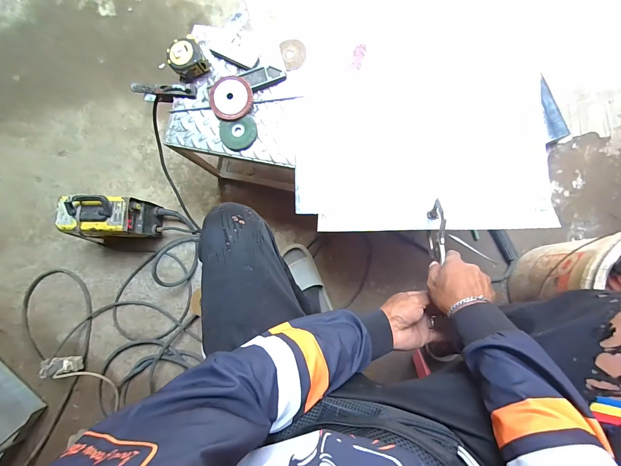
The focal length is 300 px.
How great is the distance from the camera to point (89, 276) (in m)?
0.98

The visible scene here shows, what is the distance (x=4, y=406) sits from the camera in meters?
0.90

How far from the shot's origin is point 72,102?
1.05m

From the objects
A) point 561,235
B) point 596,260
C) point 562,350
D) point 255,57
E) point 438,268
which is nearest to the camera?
point 562,350

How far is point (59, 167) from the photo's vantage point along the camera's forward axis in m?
1.06

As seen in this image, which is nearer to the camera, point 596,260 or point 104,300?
point 596,260

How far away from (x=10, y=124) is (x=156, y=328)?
93.4 centimetres

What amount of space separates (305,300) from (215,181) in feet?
1.72

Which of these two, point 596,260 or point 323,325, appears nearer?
point 323,325

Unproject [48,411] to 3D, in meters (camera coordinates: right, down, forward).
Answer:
(-0.829, 0.567, 0.935)

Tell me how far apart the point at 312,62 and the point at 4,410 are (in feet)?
4.39

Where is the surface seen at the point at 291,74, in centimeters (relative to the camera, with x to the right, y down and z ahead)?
(-4.3, -35.2, 65.8)

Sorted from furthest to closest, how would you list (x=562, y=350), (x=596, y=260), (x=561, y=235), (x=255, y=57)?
1. (x=561, y=235)
2. (x=255, y=57)
3. (x=596, y=260)
4. (x=562, y=350)

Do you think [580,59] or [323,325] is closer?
[323,325]

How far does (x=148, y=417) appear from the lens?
23.8 centimetres

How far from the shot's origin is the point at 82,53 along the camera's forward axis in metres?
1.08

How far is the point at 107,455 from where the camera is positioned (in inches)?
7.54

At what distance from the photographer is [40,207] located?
3.398ft

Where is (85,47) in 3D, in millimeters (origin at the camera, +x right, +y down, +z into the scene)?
(-819, -675, 1078)

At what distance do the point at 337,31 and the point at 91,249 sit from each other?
3.244 feet

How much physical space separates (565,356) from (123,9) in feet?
5.25

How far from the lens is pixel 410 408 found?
0.38 meters

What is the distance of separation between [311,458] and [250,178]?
81.3 cm
